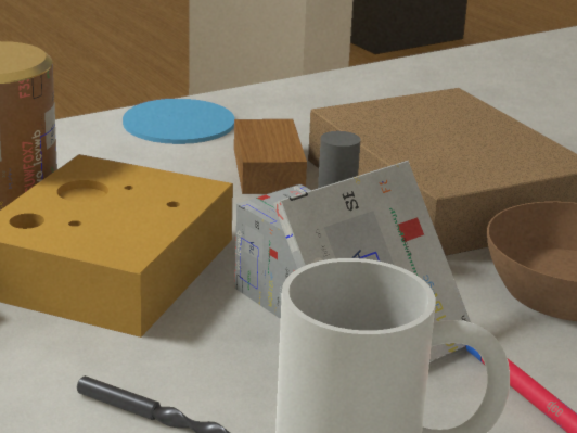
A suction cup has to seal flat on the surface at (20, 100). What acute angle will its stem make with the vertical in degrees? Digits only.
90
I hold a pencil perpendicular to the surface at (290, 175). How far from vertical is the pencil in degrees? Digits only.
90
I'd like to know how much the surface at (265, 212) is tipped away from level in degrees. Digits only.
1
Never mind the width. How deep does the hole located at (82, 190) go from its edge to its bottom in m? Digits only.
0.006
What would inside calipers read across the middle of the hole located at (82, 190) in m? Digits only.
0.032
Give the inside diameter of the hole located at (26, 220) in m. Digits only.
0.021
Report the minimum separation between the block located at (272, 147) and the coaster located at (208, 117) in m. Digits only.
0.024
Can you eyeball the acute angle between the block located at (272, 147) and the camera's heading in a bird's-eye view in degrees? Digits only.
8
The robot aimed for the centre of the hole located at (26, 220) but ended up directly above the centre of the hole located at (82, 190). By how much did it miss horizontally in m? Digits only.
0.052
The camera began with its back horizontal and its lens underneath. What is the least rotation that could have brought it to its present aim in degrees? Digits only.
64
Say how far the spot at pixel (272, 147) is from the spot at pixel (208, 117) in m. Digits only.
0.120
